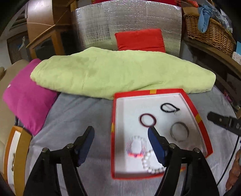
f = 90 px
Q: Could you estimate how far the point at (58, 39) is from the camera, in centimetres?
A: 47.5
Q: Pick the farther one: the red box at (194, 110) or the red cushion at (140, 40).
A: red cushion
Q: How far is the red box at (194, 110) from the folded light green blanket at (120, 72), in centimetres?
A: 29.0
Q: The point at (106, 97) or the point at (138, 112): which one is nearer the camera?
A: point at (138, 112)
